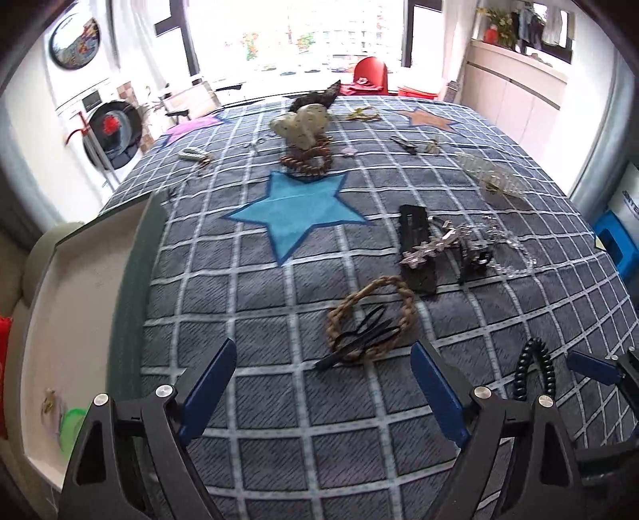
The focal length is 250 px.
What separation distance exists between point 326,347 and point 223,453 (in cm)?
9.3

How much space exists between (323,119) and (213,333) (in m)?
0.28

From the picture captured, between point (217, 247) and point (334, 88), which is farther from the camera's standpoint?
point (334, 88)

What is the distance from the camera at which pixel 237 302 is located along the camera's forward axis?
165 mm

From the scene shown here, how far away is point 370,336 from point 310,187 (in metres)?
0.16

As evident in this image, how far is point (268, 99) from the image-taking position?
1577 mm

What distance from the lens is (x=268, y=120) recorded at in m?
0.37

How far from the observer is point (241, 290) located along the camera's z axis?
0.17 metres

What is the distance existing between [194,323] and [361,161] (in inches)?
9.43

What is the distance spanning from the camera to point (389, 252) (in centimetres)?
18.4

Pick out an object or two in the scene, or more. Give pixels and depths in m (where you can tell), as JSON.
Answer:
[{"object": "blue stool", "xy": [619, 248]}, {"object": "grey checked cloth", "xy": [280, 400], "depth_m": 0.128}, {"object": "braided brown bracelet", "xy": [403, 292]}, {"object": "white open box", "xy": [80, 304]}, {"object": "sparkly hairpin", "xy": [427, 248], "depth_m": 0.172}, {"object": "brown bead bracelet", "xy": [308, 160]}]

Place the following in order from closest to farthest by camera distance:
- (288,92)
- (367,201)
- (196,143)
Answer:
(367,201) → (196,143) → (288,92)

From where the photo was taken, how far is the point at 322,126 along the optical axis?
284mm

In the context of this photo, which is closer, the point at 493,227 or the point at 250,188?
the point at 493,227

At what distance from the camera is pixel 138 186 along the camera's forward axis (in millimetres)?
283

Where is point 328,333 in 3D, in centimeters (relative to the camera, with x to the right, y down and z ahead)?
(0.4, 3.6, 14.8)

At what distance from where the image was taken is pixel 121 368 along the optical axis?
0.11 m

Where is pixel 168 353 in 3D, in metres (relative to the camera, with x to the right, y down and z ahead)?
(-0.109, 0.056, 0.143)
